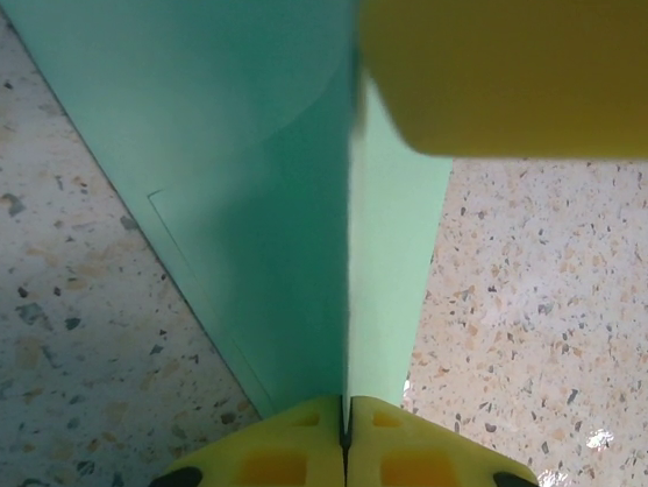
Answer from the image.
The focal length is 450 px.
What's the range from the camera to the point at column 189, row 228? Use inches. 3.4 inches
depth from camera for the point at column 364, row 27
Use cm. 4.0 centimeters
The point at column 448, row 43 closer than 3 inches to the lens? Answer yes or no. Yes
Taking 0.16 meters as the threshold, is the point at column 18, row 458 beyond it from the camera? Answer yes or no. No
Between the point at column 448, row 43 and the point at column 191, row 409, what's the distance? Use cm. 7.6 centimeters
